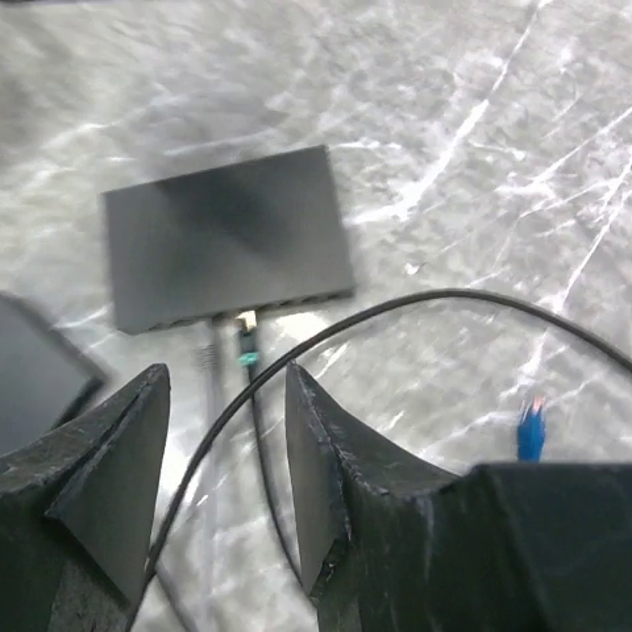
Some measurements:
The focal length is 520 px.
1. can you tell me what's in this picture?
a black gripper is over a grey marbled surface with a flat dark box that has cables plugged into it, a black cable arching across, and a small blue object off to the right.
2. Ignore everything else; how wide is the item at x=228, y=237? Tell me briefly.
Something like 100 millimetres.
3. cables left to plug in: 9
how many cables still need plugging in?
9 cables
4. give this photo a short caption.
a gripper reaching over cables and a flat dark box on a marbled surface.
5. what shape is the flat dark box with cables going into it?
it's a rectangle.
